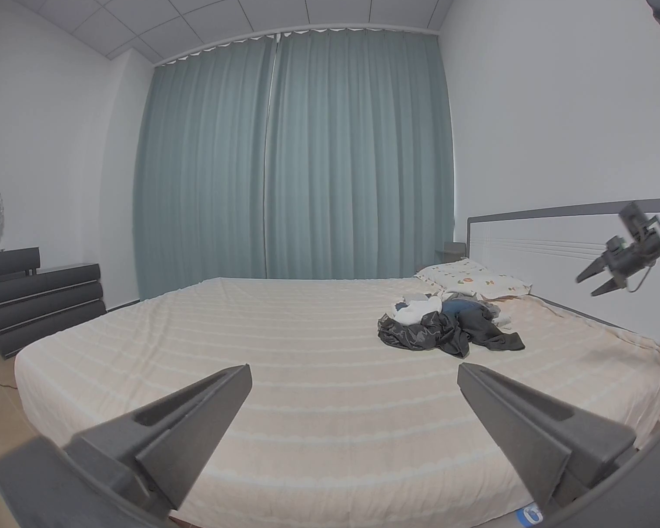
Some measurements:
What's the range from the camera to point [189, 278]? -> 209.7 cm
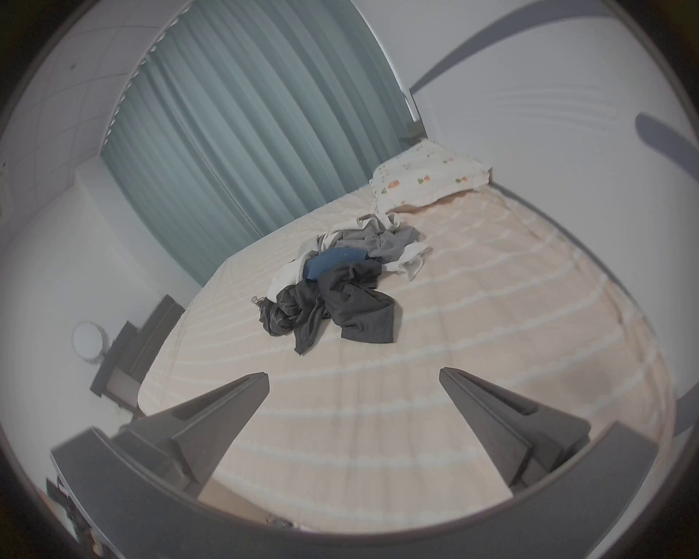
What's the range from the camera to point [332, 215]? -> 99.4 cm
